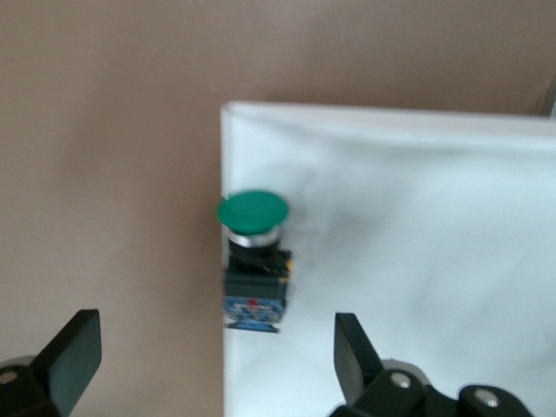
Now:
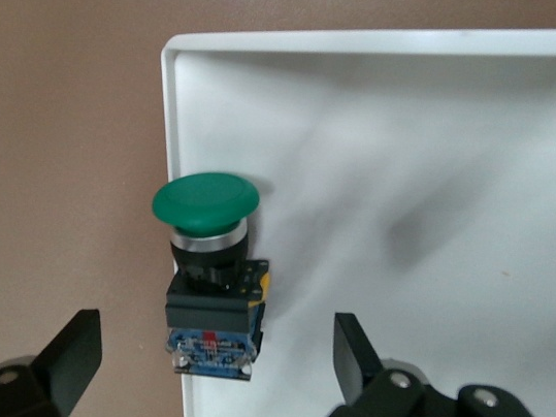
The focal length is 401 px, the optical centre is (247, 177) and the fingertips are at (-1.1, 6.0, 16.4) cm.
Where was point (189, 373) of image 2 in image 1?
[236, 327]
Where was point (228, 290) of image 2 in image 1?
[265, 271]
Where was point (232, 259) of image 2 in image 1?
[269, 250]
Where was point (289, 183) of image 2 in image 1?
[304, 197]
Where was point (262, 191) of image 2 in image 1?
[289, 204]
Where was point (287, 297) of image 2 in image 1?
[303, 276]
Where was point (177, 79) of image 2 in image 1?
[233, 129]
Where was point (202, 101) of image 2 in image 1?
[250, 143]
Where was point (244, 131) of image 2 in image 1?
[278, 162]
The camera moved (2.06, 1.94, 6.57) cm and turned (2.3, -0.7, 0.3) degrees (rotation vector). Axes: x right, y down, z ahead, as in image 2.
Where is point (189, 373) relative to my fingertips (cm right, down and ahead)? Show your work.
Same point in image 1: (236, 327)
Lens distortion: small
Without the rotation = (236, 327) rotated by (-2.3, 0.7, -0.3) degrees = (242, 346)
Shift in x = 242 - 189 = 53 px
Pixels from centre = 242 - 247 = -5 px
Depth = (focal length * move right - pixels from centre * move ahead) / shift = (401 * 2.06 - (-5) * 6.57) / 53 = (826.06 - (-32.85)) / 53 = 858.91 / 53 = 16.2 cm
Right of the camera = (x - centre x) * depth / focal length = (189 - 247) * 16.2 / 401 = -2.3 cm
Down from the camera = (y - centre y) * depth / focal length = (373 - 177) * 16.2 / 401 = 7.9 cm
From the fingertips = (right, down, depth) - fingertips = (-2.3, 7.9, 16.2) - (-1.1, 6.0, 16.4) = (-1.2, 1.9, -0.2) cm
Would closing now pinch that exact spot? no
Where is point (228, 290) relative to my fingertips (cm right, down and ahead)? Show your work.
Same point in image 1: (265, 271)
Lens distortion: small
Without the rotation = (265, 271) rotated by (-2.3, 0.7, -0.3) degrees = (271, 288)
Shift in x = 271 - 228 = 43 px
Pixels from centre = 271 - 247 = 24 px
Depth = (focal length * move right - pixels from centre * move ahead) / shift = (401 * 2.06 - 24 * 6.57) / 43 = (826.06 - 157.68) / 43 = 668.38 / 43 = 15.5 cm
Right of the camera = (x - centre x) * depth / focal length = (228 - 247) * 15.5 / 401 = -0.7 cm
Down from the camera = (y - centre y) * depth / focal length = (290 - 177) * 15.5 / 401 = 4.4 cm
From the fingertips = (right, down, depth) - fingertips = (-0.7, 4.4, 15.5) - (-1.1, 6.0, 16.4) = (0.4, -1.6, -0.9) cm
Would closing now pinch that exact spot? maybe
